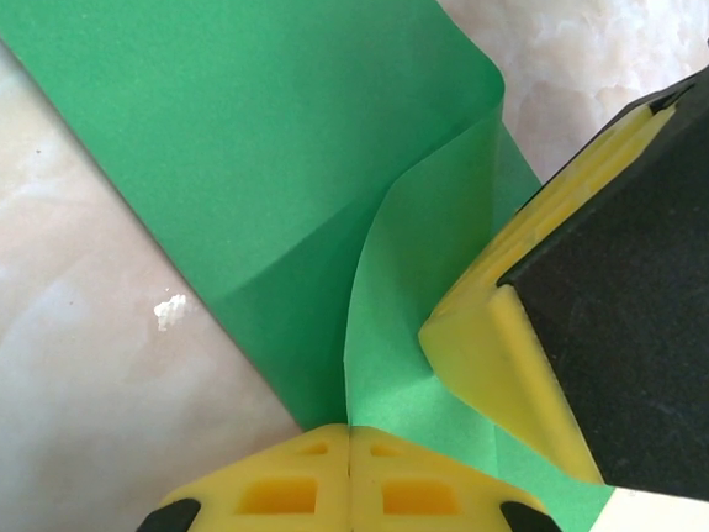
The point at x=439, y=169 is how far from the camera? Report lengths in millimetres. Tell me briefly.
From the lens, the point at x=439, y=169 is about 118 mm away.

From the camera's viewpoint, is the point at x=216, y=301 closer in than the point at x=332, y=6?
yes

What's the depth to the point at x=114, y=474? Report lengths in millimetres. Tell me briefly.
The distance between the lens and the point at x=114, y=474 is 76 mm.

